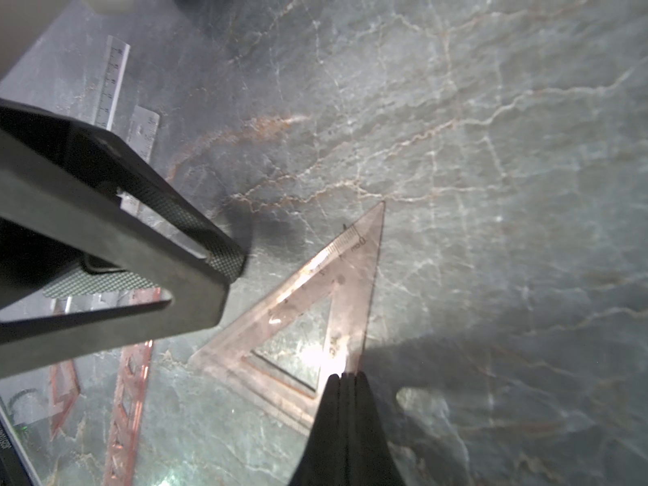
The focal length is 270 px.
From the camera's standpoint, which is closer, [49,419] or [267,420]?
[267,420]

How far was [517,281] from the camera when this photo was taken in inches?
2.95

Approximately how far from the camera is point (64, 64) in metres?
0.268

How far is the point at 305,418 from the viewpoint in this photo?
112 millimetres

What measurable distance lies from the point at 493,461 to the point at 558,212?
0.069 m

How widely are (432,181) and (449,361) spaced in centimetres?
5.4

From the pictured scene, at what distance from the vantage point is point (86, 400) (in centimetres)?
21.8

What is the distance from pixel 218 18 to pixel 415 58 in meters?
0.118

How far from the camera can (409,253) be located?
92 mm

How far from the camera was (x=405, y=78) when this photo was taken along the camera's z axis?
0.306 ft

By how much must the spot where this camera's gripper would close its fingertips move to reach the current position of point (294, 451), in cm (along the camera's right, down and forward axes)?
(-1.9, 3.1, 1.9)

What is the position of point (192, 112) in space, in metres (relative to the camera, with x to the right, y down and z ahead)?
(-0.074, -0.069, 0.159)

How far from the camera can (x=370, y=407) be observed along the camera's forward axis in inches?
3.04

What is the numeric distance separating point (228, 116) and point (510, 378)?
0.156 meters

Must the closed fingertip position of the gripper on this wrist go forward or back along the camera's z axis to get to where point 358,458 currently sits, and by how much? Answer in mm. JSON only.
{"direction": "back", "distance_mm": 33}

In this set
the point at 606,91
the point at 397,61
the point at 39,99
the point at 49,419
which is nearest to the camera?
the point at 606,91

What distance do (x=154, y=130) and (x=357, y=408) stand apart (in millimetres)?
191

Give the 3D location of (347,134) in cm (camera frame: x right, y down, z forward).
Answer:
(1.0, -4.0, 10.5)

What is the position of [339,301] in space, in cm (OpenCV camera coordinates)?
(0.6, 2.1, 10.5)

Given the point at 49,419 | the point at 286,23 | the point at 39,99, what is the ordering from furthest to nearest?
the point at 39,99
the point at 49,419
the point at 286,23

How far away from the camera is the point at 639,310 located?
0.061 metres

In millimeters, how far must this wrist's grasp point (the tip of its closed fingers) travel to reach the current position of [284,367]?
32

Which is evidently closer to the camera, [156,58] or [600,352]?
[600,352]

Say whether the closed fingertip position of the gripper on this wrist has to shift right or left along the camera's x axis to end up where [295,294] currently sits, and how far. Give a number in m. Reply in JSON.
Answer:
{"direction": "left", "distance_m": 0.018}

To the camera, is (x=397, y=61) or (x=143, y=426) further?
(x=143, y=426)

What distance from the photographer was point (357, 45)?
0.103 metres
